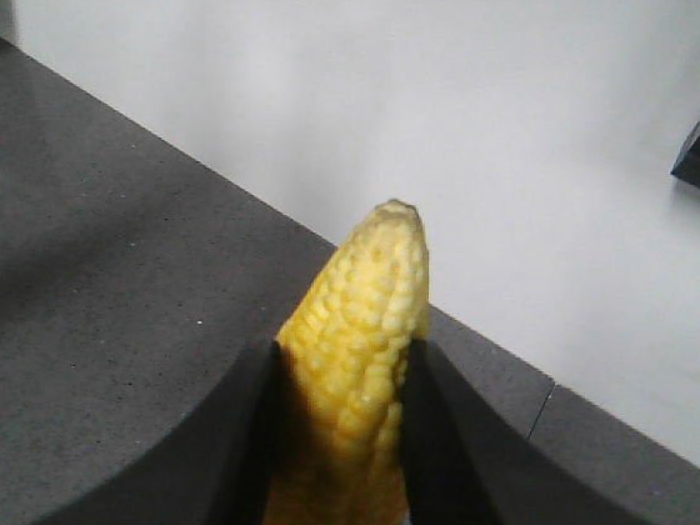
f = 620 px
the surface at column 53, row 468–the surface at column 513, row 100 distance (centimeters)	48.0
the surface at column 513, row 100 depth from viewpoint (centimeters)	51.2
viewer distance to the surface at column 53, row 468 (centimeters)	51.4
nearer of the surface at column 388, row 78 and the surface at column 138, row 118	surface at column 388, row 78
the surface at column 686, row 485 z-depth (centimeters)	60.4
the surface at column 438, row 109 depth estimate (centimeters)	55.5
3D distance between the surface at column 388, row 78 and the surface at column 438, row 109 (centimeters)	5.5
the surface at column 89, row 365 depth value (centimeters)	57.9
